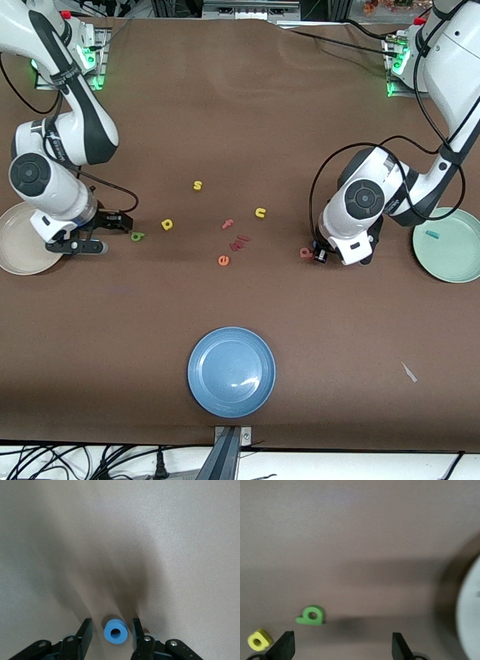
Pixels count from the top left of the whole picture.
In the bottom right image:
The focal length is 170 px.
In the real world, how wide is the yellow round-bowled letter located at <260, 639>? Give it in inches. No need to be exact. -> 1 in
Could you work out the distance between the yellow round-bowled letter located at <260, 639> and the beige plate located at <475, 635>? Give it in inches. No need to be exact. -> 10 in
Let me know the depth of the yellow round-bowled letter located at <260, 639>. Give it in inches. No need to be exact. -> 8 in
